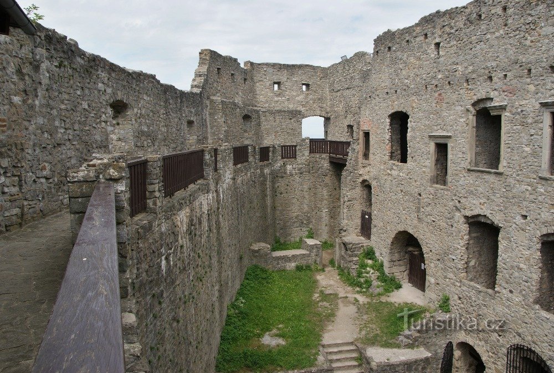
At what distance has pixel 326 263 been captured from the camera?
17734 mm

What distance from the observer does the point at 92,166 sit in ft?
13.4

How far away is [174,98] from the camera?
45.7 feet

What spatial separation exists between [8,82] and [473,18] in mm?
10656

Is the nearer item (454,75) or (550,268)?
(550,268)

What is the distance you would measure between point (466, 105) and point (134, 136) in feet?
29.0

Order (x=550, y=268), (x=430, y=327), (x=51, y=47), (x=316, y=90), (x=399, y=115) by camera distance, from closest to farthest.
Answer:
1. (x=51, y=47)
2. (x=550, y=268)
3. (x=430, y=327)
4. (x=399, y=115)
5. (x=316, y=90)

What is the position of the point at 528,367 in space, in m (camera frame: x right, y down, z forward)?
(5.86, 4.22, 9.64)

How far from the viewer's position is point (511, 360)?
31.9 ft

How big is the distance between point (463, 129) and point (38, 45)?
10.1m

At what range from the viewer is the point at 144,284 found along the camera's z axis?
4.92 metres

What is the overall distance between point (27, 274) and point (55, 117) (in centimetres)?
392

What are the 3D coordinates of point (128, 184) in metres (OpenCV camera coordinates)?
(-1.66, -0.02, 4.62)

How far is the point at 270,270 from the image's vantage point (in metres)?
16.1

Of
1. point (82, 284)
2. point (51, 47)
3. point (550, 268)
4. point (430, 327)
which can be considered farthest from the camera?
point (430, 327)

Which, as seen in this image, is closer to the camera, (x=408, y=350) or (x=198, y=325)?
(x=198, y=325)

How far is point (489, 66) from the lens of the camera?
10352mm

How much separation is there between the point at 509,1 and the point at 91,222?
10703 millimetres

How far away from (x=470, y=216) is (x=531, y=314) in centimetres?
281

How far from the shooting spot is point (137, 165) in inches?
207

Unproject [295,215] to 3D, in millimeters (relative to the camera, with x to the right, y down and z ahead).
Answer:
(881, 1436, 20266)

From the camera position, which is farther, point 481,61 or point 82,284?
point 481,61

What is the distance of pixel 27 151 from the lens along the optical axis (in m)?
6.34
